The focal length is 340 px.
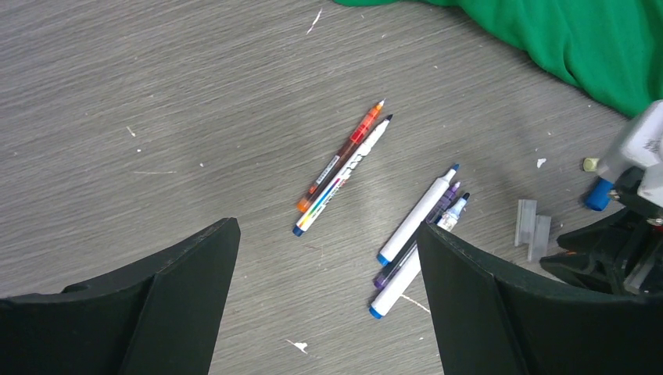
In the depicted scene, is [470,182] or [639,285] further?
[470,182]

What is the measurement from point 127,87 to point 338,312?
273mm

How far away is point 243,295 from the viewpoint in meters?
0.307

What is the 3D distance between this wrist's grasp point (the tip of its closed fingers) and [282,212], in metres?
0.158

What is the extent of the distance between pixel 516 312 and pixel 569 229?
12.05 inches

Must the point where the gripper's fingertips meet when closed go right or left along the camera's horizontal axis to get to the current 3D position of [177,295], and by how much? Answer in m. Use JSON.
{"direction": "left", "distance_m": 0.040}

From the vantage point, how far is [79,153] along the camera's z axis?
0.292 metres

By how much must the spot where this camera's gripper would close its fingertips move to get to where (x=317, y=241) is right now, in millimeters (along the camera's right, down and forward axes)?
(-10, 29, 156)

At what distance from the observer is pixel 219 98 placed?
0.962 ft

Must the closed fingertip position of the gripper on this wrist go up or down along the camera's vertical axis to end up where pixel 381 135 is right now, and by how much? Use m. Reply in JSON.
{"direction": "up", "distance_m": 0.066}

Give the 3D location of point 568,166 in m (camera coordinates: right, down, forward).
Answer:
(0.219, -0.022, 0.309)

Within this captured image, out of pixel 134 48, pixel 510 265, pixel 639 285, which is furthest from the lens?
pixel 134 48

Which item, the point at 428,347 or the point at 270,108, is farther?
the point at 428,347

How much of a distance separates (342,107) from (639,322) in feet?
0.885

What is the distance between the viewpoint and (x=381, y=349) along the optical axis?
31.5cm

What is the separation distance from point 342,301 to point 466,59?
0.245 m

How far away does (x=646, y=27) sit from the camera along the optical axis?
11.34 inches

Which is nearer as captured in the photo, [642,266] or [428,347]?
[642,266]

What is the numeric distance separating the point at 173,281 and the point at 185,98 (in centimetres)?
24.3

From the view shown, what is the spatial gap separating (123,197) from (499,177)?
337mm

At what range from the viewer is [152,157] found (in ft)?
0.966

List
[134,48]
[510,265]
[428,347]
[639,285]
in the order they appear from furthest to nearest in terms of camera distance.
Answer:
[428,347], [134,48], [639,285], [510,265]

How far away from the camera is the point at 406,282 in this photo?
0.300m

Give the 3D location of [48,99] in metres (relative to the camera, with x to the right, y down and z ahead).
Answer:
(-0.243, -0.078, 0.287)

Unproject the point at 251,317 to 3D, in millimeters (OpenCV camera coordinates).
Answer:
(-73, 117, 308)

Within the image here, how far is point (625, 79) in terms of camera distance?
290mm

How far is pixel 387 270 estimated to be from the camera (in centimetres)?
30.5
